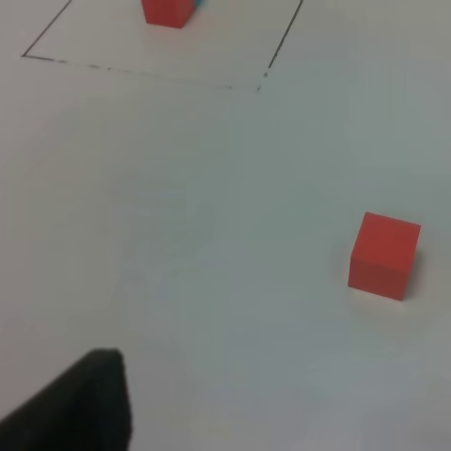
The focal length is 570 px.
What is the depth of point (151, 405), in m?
0.346
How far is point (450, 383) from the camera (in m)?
0.352
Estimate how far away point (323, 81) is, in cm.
54.1
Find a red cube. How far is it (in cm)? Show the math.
Location: (381, 258)
Edges: (373, 292), (393, 218)
Size in the image = √((393 − 373)² + (292 − 218)²) = 77 px
Physical size ≈ 5.2 cm
Depth = focal length × physical size ÷ size in the image = 570 × 5.2 ÷ 77 = 38.5 cm
